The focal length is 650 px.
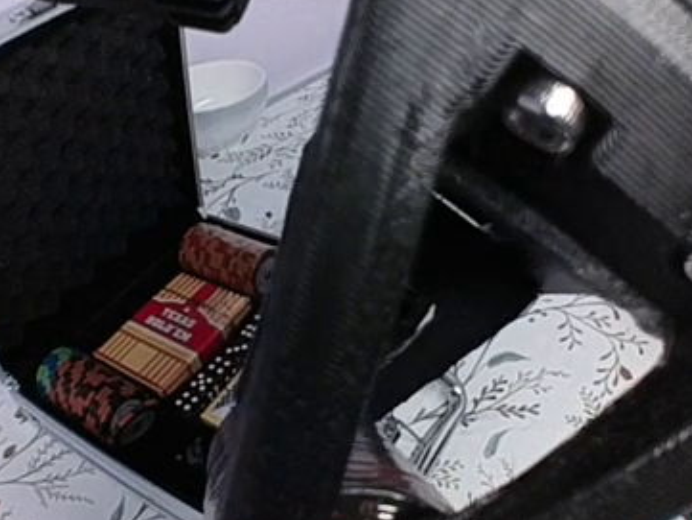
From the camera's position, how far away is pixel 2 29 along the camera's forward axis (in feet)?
0.911

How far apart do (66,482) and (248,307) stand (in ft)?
0.540

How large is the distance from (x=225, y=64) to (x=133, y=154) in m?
0.267

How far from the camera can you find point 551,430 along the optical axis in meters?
0.357

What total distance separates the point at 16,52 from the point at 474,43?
1.064 feet

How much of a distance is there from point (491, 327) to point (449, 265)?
1.9cm

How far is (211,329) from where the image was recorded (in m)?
0.411

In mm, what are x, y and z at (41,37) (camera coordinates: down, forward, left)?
(-117, 309, 163)

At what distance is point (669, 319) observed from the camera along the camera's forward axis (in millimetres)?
58

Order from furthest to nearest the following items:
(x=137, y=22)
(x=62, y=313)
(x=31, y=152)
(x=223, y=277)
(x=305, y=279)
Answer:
(x=223, y=277) > (x=62, y=313) > (x=137, y=22) > (x=31, y=152) > (x=305, y=279)

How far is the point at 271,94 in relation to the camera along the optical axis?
74.8cm

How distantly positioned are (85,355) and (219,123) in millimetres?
274

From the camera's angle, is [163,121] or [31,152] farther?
[163,121]

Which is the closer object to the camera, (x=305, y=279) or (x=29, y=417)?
(x=305, y=279)

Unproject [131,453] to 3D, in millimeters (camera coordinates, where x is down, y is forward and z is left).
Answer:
(108, 339, 118)

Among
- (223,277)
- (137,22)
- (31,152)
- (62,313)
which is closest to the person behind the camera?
(31,152)

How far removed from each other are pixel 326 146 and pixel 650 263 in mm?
31

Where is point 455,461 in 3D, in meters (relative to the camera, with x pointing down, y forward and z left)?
(0.112, 0.350, -0.061)

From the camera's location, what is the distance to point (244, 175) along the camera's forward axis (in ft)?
1.965

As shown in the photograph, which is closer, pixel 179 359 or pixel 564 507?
pixel 564 507

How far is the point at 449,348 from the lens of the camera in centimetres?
15.5

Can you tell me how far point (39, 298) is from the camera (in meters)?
0.388

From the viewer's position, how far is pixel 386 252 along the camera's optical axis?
0.050 meters
